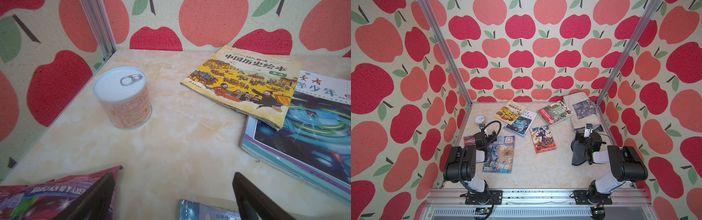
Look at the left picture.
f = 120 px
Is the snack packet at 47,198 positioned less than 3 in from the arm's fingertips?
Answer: No
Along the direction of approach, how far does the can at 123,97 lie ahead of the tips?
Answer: Around 8.4 cm
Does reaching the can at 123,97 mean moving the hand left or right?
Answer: Left
